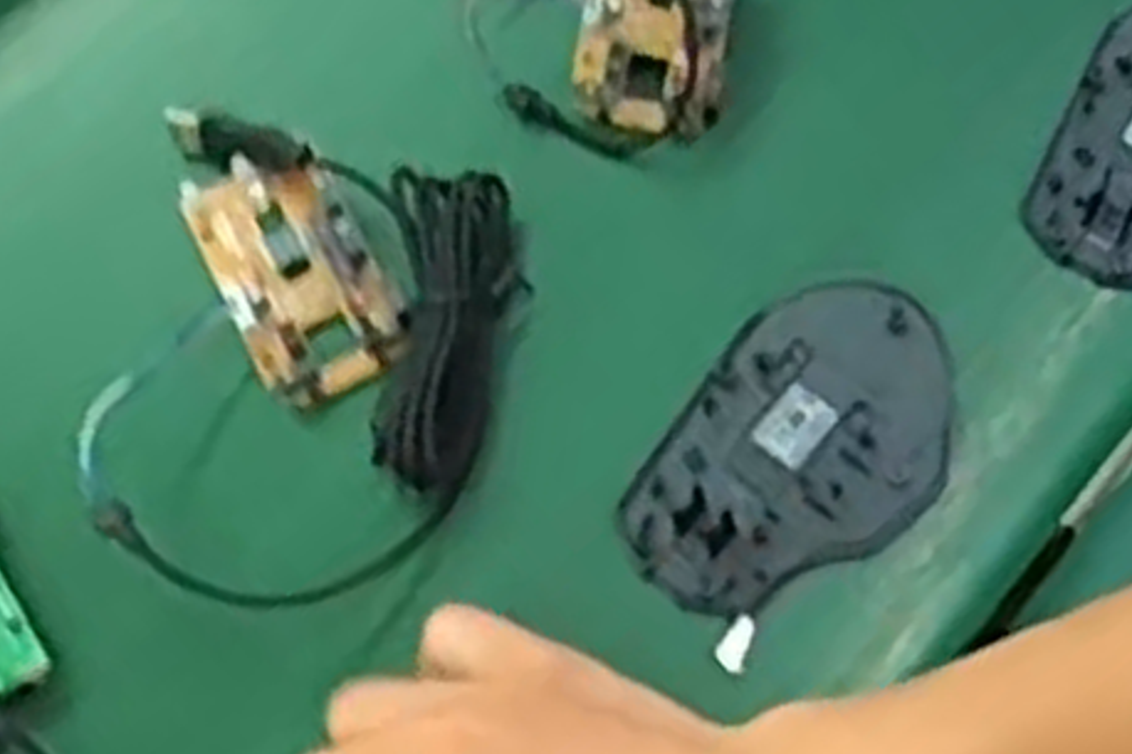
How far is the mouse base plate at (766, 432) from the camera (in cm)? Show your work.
Endpoints: (919, 302), (680, 608)
True span ≈ 11.0 cm
Apparent span = √((919 − 680)² + (608 − 302)²) = 388 px
Focal length ≈ 1810 px
Depth = focal length × true span / apparent span = 1810 × 11.0 / 388 = 51.3 cm
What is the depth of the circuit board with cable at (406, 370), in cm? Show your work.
Endpoints: (344, 163), (244, 608)
True span ≈ 13.0 cm
Apparent span = √((344 − 244)² + (608 − 163)²) = 456 px
Depth = focal length × true span / apparent span = 1810 × 13.0 / 456 = 51.6 cm
